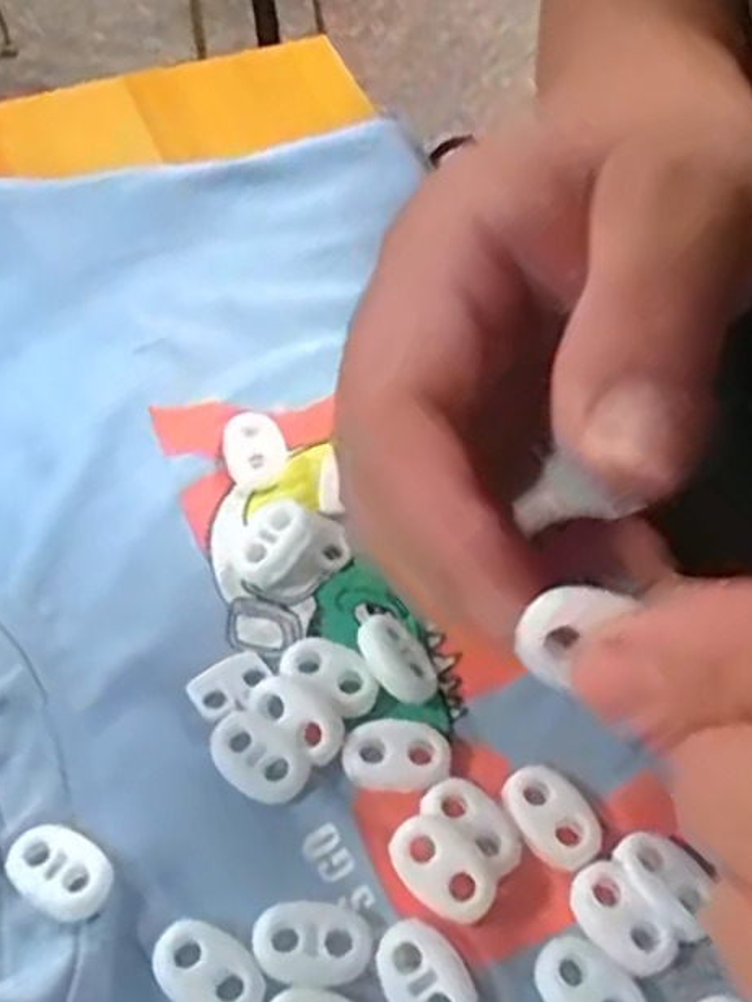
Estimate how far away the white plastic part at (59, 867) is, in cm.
20.8
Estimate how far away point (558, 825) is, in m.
0.21
